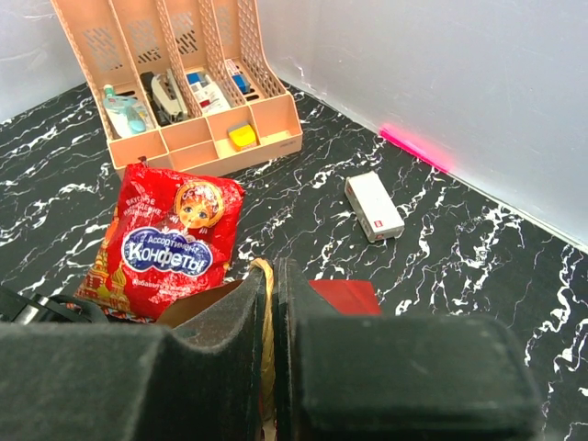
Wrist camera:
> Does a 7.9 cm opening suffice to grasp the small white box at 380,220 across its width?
Yep
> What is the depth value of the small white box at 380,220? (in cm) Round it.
Around 57 cm
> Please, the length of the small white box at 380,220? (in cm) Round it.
Around 12 cm
